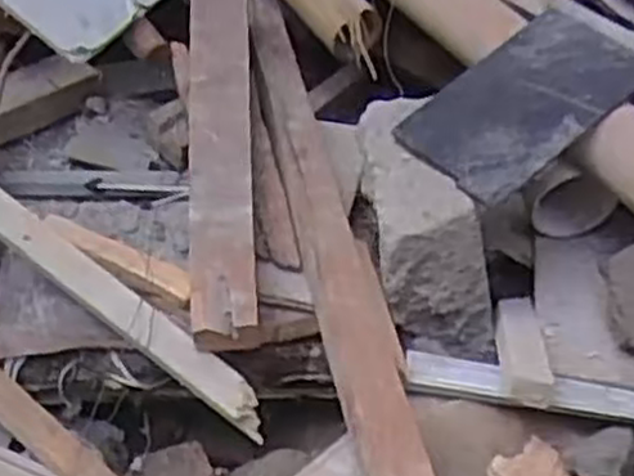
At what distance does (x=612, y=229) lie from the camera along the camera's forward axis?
2.850ft

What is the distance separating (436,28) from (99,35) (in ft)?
1.096

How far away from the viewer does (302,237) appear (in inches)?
32.55

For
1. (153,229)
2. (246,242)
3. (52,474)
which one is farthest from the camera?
(153,229)

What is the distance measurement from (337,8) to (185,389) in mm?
428

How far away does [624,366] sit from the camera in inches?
30.95

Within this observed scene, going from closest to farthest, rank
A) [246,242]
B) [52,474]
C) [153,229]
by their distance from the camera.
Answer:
1. [52,474]
2. [246,242]
3. [153,229]

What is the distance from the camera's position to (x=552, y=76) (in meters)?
0.816

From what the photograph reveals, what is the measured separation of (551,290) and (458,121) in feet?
0.560

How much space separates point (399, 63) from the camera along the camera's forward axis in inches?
43.32

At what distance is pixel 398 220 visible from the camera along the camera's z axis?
0.745 m

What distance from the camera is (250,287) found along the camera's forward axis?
29.43 inches

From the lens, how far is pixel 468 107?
79.5 centimetres

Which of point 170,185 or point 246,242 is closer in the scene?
point 246,242

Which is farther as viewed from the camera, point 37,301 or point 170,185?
point 170,185

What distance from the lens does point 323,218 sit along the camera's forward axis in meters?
0.817

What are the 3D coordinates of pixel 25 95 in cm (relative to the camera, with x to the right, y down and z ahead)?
(-32.9, -16.1, 106.1)

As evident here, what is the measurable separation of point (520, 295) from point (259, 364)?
0.788 feet

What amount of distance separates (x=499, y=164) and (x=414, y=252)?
0.095 metres

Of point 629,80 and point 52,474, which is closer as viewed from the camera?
point 52,474

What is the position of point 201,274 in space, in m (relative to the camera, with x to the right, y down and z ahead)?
(-0.091, 0.029, 0.752)

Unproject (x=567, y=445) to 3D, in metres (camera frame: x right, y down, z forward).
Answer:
(0.189, 0.158, 0.754)

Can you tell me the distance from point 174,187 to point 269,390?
23.4 cm
